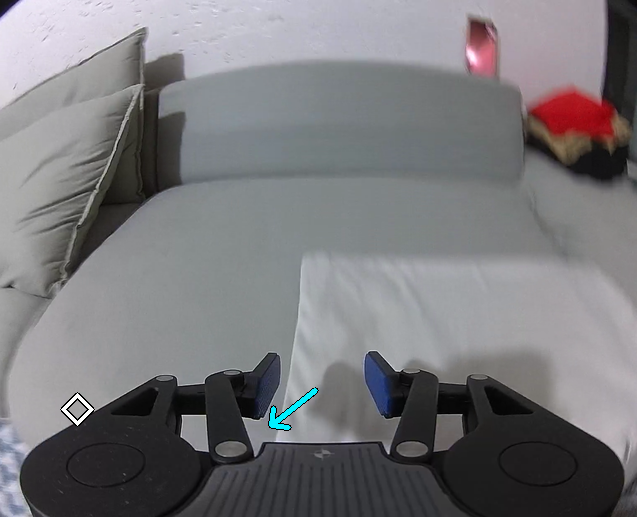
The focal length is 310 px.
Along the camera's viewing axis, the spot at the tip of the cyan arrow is 7.6 inches out.
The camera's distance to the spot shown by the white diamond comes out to 7.6 inches.
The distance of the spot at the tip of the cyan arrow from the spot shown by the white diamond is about 7.4 inches.
